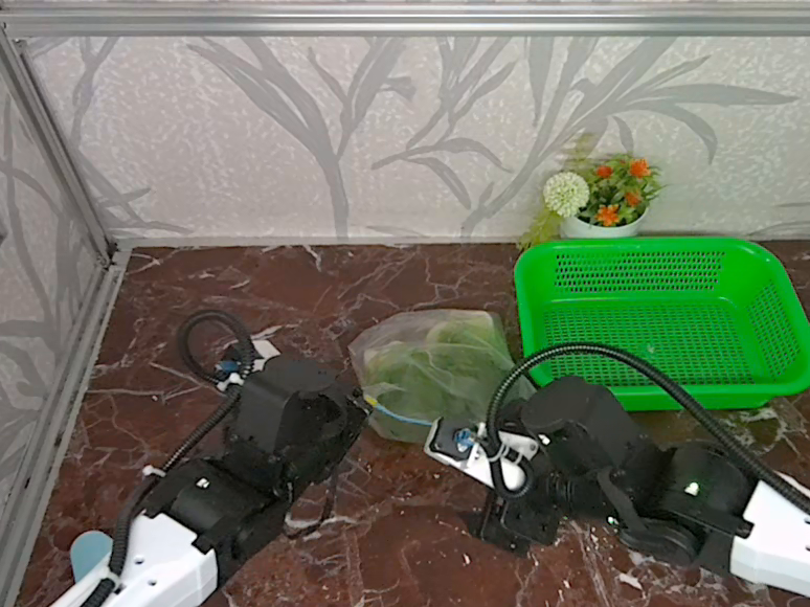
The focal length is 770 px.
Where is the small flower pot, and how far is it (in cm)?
(572, 226), 110.5 cm
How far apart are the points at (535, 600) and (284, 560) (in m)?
0.296
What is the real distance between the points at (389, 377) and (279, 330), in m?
0.307
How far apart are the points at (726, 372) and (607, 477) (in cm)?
59.7
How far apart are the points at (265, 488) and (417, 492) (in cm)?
39.5
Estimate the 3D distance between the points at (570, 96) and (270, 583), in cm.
74.7
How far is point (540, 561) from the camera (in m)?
0.906
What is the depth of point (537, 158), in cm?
116.0
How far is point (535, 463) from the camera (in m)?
0.651
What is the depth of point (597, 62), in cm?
103.8
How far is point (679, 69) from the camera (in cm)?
104.8
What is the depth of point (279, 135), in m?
1.117
